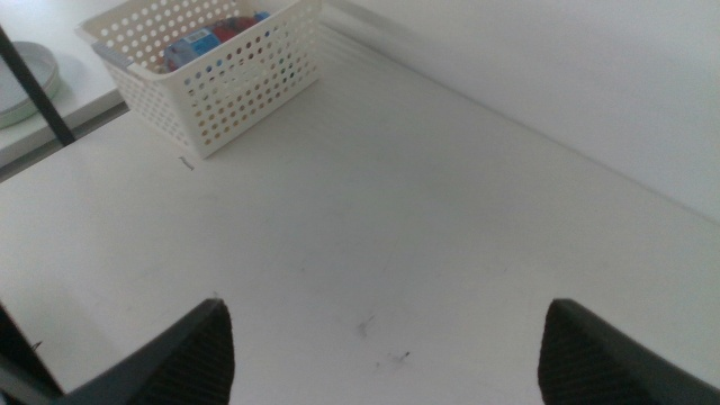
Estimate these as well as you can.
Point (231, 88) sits 25.0in from the camera.
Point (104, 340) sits 19.8in from the camera.
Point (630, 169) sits 24.3in from the camera.
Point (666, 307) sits 20.0in from the camera.
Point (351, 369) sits 18.7in from the camera.
